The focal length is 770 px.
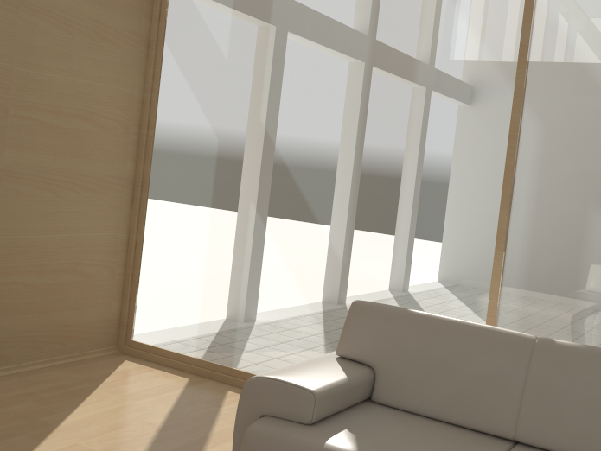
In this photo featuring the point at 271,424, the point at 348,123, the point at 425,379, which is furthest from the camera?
the point at 348,123

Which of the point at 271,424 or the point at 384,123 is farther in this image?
the point at 384,123

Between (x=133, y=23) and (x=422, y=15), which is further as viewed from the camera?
(x=133, y=23)

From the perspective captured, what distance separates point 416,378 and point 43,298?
2.63 meters

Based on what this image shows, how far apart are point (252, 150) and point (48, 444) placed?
2167mm

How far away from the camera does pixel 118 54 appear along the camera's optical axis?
5151 mm

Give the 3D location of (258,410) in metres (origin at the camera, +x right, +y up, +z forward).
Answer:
(-0.17, -0.76, 3.18)

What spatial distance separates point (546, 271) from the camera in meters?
3.97

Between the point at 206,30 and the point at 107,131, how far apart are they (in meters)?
0.95

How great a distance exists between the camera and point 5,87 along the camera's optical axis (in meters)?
4.44

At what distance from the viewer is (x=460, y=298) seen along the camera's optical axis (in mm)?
4242

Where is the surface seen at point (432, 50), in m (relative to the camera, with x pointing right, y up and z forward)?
(0.75, 1.00, 4.32)

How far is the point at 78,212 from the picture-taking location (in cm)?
504

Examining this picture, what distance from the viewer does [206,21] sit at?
5155 millimetres

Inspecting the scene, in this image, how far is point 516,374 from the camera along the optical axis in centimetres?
318

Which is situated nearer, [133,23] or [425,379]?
[425,379]

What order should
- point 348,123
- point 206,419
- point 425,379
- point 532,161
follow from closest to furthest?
point 425,379 < point 532,161 < point 206,419 < point 348,123

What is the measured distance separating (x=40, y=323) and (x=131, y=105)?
5.18 ft

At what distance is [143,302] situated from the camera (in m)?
5.44

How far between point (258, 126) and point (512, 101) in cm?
165

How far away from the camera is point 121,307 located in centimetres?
551

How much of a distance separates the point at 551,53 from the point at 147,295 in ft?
10.3

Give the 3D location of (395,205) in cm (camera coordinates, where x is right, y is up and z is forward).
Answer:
(55, 12, 444)
